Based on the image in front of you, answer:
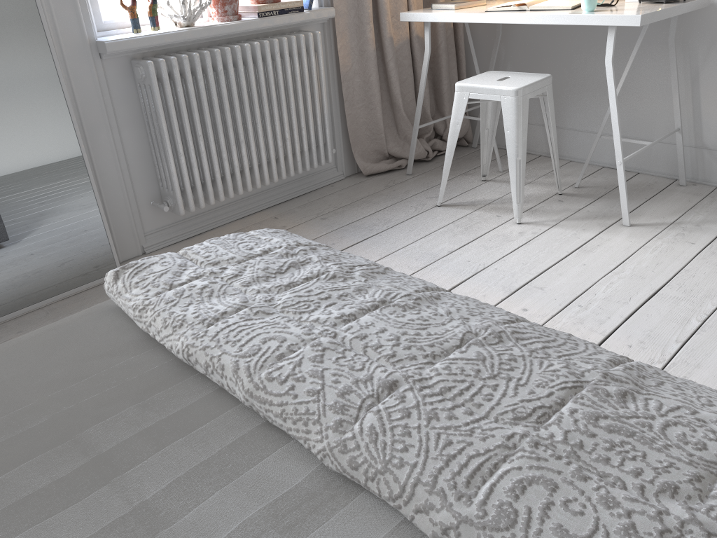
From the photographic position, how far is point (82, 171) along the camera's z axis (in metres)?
2.19

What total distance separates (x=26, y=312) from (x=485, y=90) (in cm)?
188

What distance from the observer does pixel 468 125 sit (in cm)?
343

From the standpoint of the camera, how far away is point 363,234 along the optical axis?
255 cm

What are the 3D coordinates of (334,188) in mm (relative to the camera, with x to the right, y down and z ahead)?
(-120, -386, 3076)

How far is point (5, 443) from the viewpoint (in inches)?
28.5

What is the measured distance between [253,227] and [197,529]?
2.18 meters

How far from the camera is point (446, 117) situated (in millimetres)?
3176

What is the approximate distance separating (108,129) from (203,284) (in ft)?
5.27

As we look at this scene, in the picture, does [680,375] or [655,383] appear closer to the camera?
[655,383]

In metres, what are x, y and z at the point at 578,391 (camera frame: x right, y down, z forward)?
(0.23, 0.13, 0.65)

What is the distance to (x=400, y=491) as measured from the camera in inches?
22.1

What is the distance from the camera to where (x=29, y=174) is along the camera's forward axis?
2.07 metres

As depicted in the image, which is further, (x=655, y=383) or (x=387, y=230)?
(x=387, y=230)

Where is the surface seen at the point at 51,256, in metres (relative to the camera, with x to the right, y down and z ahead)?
(-1.08, -0.04, 2.18)

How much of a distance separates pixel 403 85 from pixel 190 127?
1205 mm

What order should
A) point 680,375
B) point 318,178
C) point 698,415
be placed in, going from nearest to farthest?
point 698,415 < point 680,375 < point 318,178

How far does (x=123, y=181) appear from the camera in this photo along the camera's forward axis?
7.82ft

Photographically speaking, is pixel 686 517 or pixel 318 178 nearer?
pixel 686 517

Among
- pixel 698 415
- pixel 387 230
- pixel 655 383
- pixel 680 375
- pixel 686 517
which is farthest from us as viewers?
pixel 387 230

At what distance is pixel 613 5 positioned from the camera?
7.86ft

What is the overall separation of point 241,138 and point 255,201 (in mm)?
373

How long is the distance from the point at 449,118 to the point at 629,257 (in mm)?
1444
